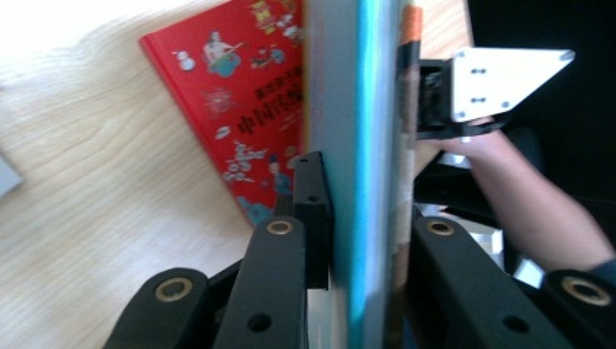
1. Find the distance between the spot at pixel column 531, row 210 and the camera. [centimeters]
38.6 centimeters
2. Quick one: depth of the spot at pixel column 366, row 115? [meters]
0.062 meters
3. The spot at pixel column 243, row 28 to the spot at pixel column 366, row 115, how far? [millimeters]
226 millimeters
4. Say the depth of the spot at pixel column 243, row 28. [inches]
9.9 inches
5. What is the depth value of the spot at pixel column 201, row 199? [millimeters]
264 millimeters
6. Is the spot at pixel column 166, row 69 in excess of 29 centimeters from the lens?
no
